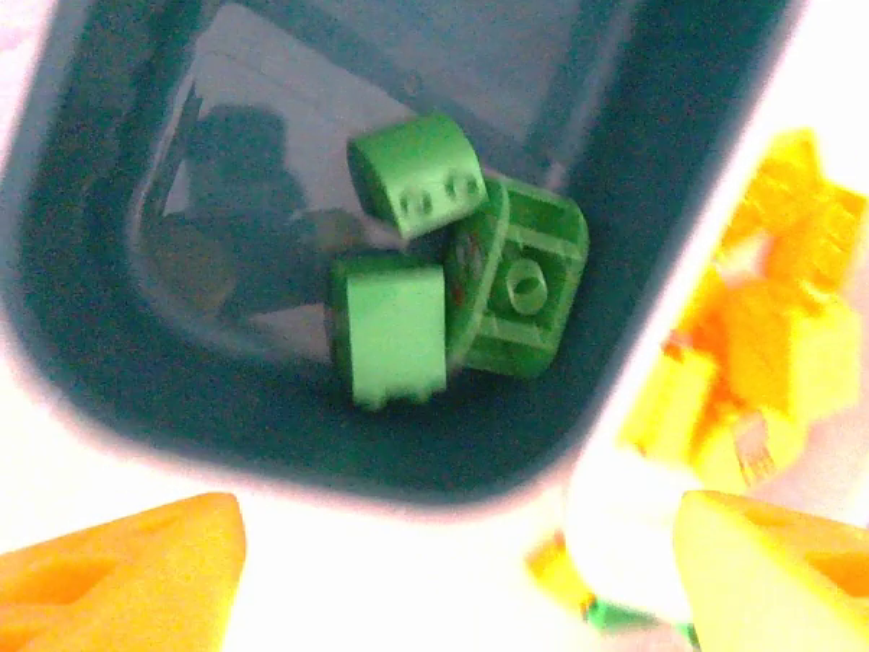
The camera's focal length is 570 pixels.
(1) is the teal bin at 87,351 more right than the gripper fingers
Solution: no
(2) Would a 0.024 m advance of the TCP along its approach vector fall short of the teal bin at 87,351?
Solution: yes
